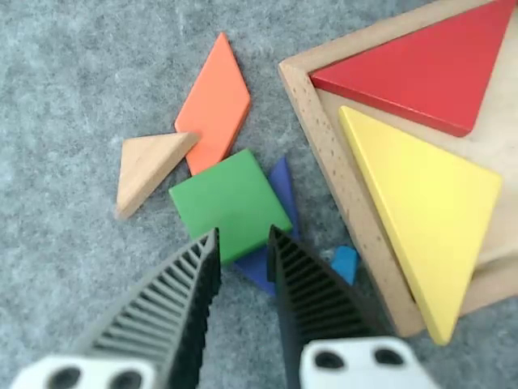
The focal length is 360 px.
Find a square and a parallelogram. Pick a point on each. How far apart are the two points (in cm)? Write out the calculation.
Square: pixel (231, 203), depth ≈ 13.7 cm
Parallelogram: pixel (214, 109), depth ≈ 15.7 cm
Gap in the image plane ≈ 4.1 cm
Depth gap = 15.7 − 13.7 = 2.0 cm
Distance = √(gap in the image plane² + depth gap²) = √(4.1² + 2.0²) = 4.6 cm
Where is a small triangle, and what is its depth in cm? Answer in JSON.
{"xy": [150, 166], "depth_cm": 15.3}
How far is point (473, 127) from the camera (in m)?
0.154
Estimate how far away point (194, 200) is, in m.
0.138
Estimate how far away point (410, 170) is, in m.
0.143
